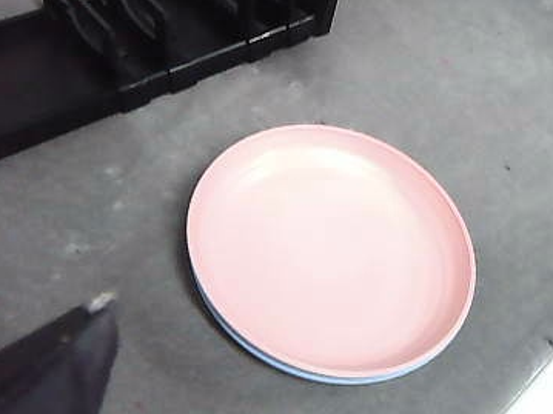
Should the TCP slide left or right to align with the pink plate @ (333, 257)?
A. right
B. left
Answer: B
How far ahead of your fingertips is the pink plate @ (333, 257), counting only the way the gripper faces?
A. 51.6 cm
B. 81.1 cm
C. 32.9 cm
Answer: C
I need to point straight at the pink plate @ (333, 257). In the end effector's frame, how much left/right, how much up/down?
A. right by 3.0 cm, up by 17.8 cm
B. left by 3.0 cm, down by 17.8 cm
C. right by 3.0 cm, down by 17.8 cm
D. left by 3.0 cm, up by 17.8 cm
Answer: B
